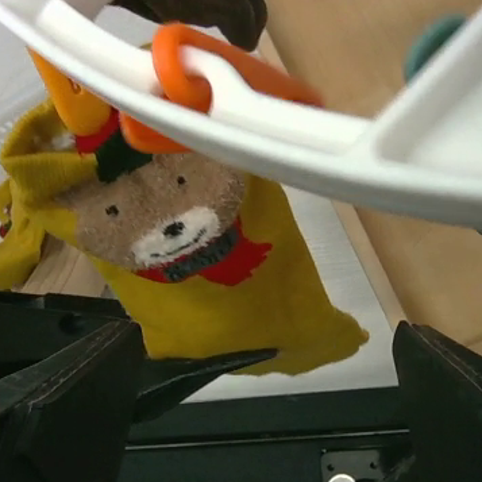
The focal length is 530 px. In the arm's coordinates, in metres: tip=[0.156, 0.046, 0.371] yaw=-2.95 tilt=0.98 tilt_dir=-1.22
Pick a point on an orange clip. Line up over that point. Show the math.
Orange clip: at (168, 60)
Going straight down, the gripper lands at: (299, 321)
Offset right in the picture ≈ 0.003 m
Offset up in the picture ≈ 0.044 m
Picture right, in the arm's axes = (cos(yaw), sin(yaw)) = (cos(-2.95), sin(-2.95)) = (-0.982, -0.190)
Picture up, in the arm's axes = (-sin(yaw), cos(yaw)) = (0.190, -0.982)
Move = offset right × picture right + offset up × picture up = 0.003 × (-0.982, -0.190) + 0.044 × (0.190, -0.982) = (0.005, -0.044) m
Goal = tip + move = (0.156, 0.046) + (0.005, -0.044) = (0.161, 0.002) m
Distance to move = √(0.005² + (-0.044)²) = 0.044 m
Lined up before moving (within 0.02 m)? 0.044 ≥ 0.02, so no
